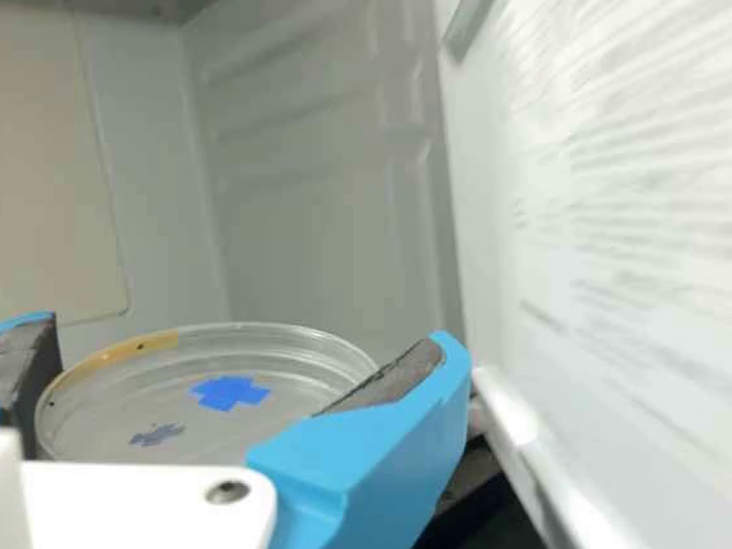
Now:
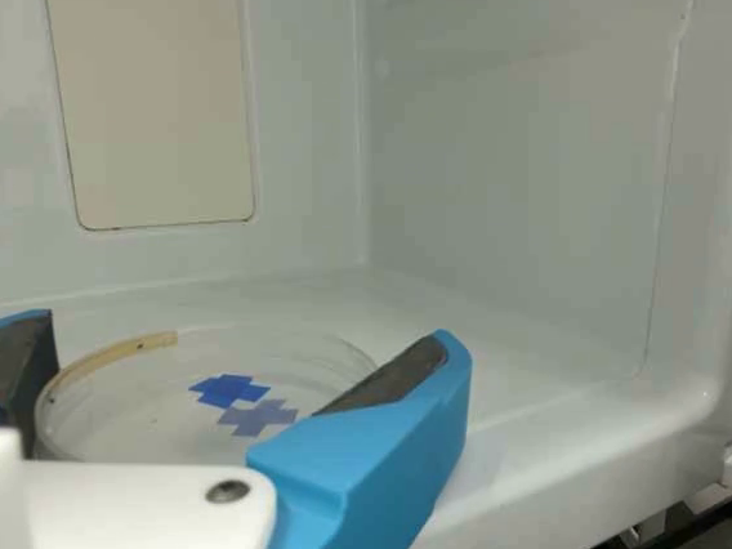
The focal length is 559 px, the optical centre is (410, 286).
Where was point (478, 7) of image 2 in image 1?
[281, 145]
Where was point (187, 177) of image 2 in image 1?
[69, 285]
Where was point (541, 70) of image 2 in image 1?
[326, 186]
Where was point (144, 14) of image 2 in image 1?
[23, 168]
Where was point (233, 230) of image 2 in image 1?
[113, 321]
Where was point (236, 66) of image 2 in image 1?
[102, 196]
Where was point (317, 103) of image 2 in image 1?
[173, 214]
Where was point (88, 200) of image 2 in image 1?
out of view
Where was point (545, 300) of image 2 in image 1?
[355, 334]
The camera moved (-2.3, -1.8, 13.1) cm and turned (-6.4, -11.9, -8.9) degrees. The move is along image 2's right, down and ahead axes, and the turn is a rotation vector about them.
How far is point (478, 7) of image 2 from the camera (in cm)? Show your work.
Same point in image 1: (281, 145)
Lens distortion: small
Corrected for the turn = (281, 145) rotated by (6.4, 11.9, 8.9) degrees = (425, 71)
Shift in y = 71 - 7 = 64 px
Pixels from centre = 71 - 286 = -215 px
Depth = (focal length · move down - pixels from centre · move ahead) / shift = (559 · (-1.8) - (-215) · 13.1) / 64 = (-1006.2 - (-2816.5)) / 64 = 1810.3 / 64 = 28.3 cm
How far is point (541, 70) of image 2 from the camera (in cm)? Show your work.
Same point in image 1: (326, 186)
Lens distortion: small
Corrected for the turn = (326, 186) rotated by (6.4, 11.9, 8.9) degrees = (463, 118)
Shift in x = 463 - 541 = -78 px
Pixels from centre = 463 - 410 = 53 px
Depth = (focal length · move right - pixels from centre · move ahead) / shift = (559 · (-2.3) - 53 · 13.1) / (-78) = (-1285.7 - 694.3) / (-78) = -1980 / (-78) = 25.4 cm
